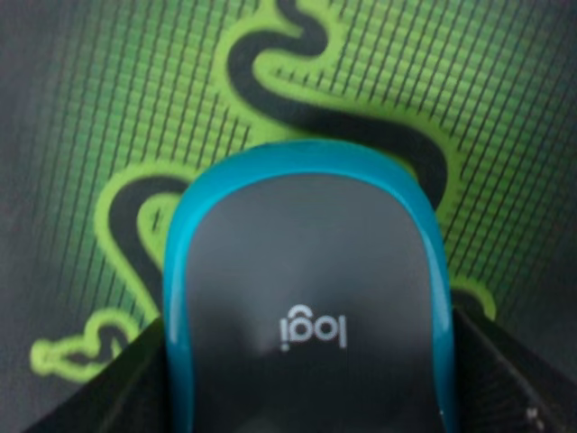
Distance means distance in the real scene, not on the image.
From pixel (x=333, y=76) to pixel (x=106, y=96) it is 2.4 inches.
Pixel (x=106, y=96) sits 5.7 inches from the camera.
The distance between the lens and pixel (x=108, y=315) is 6.5 inches.
The camera's distance to pixel (x=241, y=416) comes out to 3.5 inches.
Measured from the camera, the farther of pixel (x=333, y=76) and pixel (x=355, y=205) is pixel (x=333, y=76).
